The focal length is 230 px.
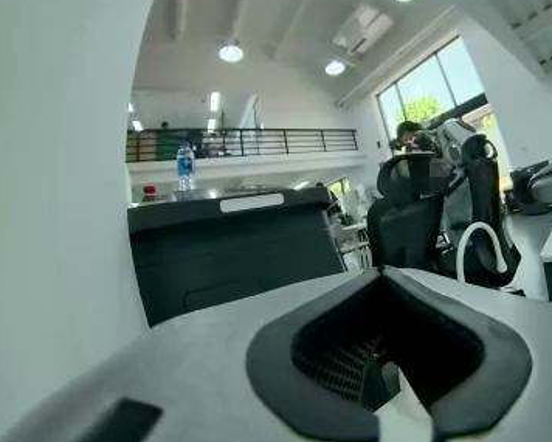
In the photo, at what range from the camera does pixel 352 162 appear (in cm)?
638.3

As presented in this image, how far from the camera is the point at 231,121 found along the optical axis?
5866 mm

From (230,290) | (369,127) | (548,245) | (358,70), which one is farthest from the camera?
(369,127)

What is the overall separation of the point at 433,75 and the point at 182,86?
613.5cm

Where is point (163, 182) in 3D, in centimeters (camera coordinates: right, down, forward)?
(-260.6, -77.1, 560.1)

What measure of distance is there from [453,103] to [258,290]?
5.59 metres

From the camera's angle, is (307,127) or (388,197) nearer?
(388,197)

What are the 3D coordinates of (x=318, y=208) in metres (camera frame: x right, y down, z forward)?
(0.111, -0.031, 0.633)

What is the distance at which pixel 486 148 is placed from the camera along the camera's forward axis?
839mm

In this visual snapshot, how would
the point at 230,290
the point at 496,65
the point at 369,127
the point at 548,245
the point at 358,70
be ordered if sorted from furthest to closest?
the point at 369,127 → the point at 358,70 → the point at 496,65 → the point at 548,245 → the point at 230,290

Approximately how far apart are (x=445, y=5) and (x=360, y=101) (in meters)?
3.63

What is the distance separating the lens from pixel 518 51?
132.7 centimetres

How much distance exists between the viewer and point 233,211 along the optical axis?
464 mm

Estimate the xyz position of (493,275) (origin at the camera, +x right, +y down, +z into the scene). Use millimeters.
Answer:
(998, 348, 843)

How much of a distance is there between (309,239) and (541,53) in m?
4.75

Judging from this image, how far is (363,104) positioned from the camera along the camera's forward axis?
5891 mm

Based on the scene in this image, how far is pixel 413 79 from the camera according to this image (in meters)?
4.39

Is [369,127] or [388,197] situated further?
[369,127]

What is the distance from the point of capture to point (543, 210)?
85.54 inches

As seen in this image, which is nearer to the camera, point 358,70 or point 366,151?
point 358,70

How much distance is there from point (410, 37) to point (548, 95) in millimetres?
3299

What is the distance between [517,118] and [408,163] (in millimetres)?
4479

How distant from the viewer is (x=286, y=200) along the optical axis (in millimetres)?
512
